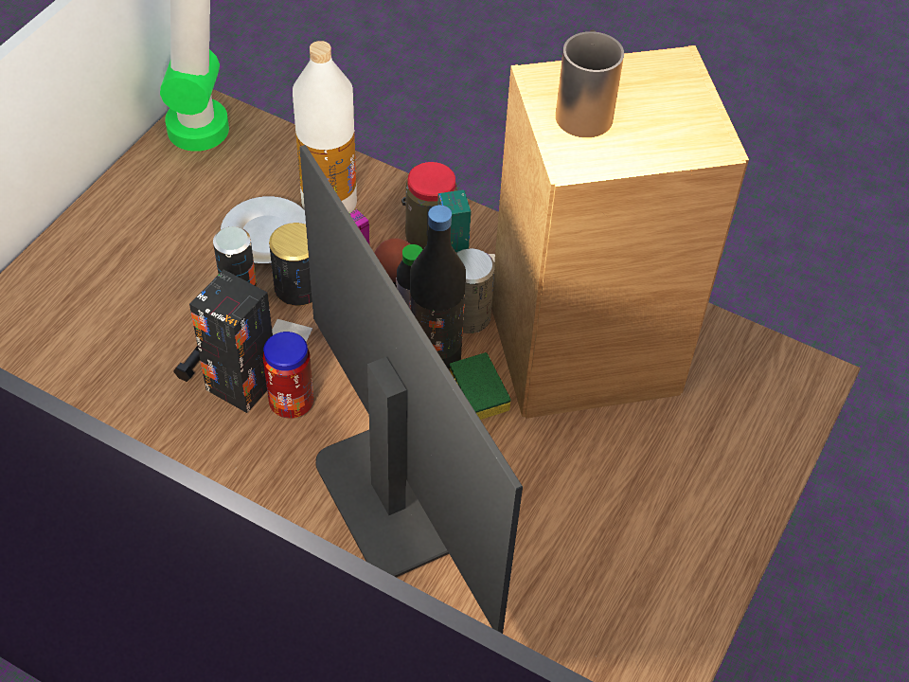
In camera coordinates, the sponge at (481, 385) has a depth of 6 ft.
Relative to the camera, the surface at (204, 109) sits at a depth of 7 ft.
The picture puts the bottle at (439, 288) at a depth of 6 ft.
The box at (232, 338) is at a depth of 6 ft.
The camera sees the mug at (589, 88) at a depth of 5 ft.
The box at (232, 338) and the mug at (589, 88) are 2 ft apart.
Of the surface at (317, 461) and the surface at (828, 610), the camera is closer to the surface at (317, 461).
